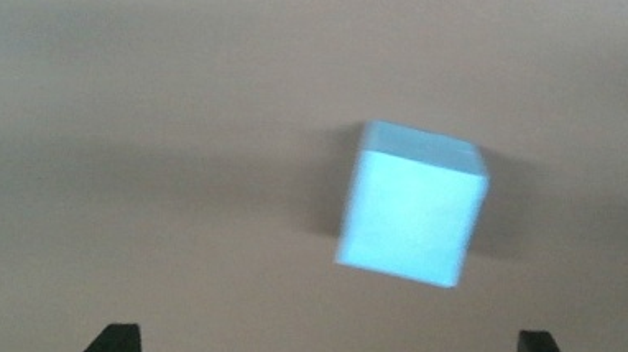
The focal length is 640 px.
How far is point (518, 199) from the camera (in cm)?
35.5
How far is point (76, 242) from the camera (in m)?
0.378
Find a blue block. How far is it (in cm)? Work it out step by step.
Position in the image: (418, 188)
Opposite edges: (350, 189), (475, 218)
Size in pixels = √((475 − 350)² + (218 − 189)²) = 128 px
True size ≈ 6.0 cm
Distance from the camera = focal length × true size / size in pixels = 640 × 6.0 / 128 = 30.0 cm
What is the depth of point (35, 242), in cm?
38.0
